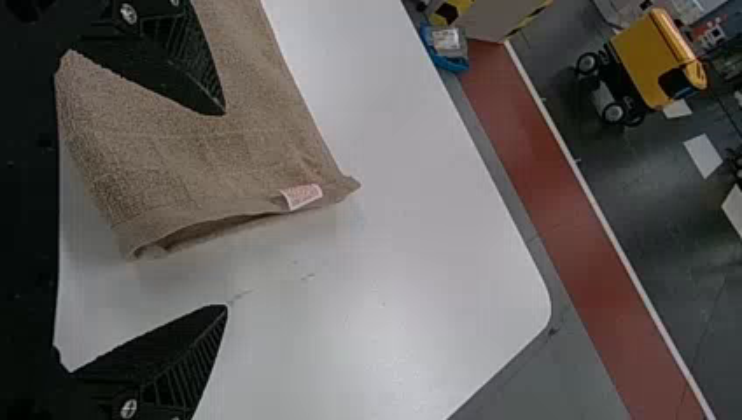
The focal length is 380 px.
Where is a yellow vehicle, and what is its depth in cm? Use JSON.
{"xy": [648, 70], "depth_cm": 314.5}
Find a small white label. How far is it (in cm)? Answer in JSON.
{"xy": [301, 195], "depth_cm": 26.5}
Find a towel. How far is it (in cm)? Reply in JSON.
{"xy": [189, 172], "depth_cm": 24.1}
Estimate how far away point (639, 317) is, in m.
2.375
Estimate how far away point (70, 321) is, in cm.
18.3
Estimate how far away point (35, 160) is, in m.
0.097
